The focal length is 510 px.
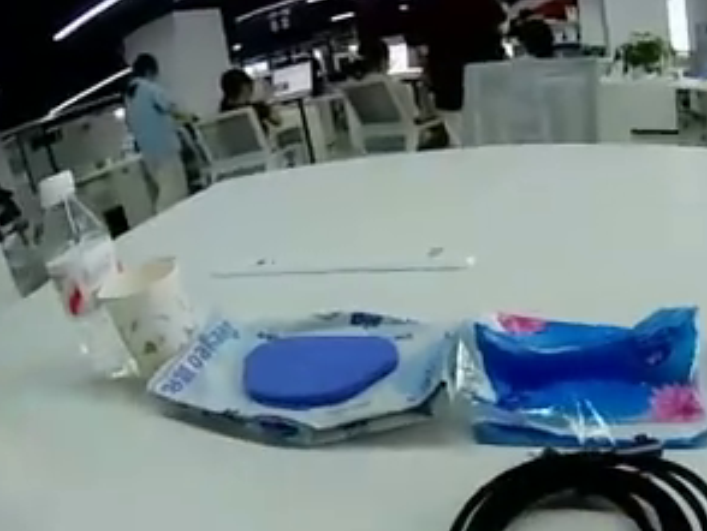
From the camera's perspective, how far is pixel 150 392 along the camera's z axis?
0.32 m

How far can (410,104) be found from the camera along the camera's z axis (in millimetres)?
2790

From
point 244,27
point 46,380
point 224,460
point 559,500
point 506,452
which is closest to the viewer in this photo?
point 559,500

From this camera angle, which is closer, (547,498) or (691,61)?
(547,498)

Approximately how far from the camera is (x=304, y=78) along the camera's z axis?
363.2 cm

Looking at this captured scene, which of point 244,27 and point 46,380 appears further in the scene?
point 244,27

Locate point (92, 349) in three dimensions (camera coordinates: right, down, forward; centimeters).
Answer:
(-22.1, 6.2, 38.4)

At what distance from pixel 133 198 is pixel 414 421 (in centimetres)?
472.6

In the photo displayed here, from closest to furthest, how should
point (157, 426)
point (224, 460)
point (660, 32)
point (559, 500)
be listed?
point (559, 500) → point (224, 460) → point (157, 426) → point (660, 32)

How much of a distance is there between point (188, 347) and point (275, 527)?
17.7 cm

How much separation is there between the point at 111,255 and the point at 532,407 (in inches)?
13.01

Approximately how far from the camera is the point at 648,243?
1.389 feet

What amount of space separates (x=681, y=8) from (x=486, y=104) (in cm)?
517.4

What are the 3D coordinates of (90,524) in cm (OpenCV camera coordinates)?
(-15.5, 13.9, 23.4)

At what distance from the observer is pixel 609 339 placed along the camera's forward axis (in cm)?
24.5

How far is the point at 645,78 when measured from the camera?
2814 mm

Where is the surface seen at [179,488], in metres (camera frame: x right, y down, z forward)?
(-0.100, 0.121, 0.252)

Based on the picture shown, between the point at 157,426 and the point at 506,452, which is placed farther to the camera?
the point at 157,426

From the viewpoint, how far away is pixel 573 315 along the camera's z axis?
0.33m

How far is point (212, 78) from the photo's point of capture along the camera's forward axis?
575.8 cm

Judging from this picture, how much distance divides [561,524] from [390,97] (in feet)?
9.21

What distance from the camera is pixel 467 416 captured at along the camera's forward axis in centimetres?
25.7

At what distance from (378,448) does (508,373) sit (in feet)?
0.27
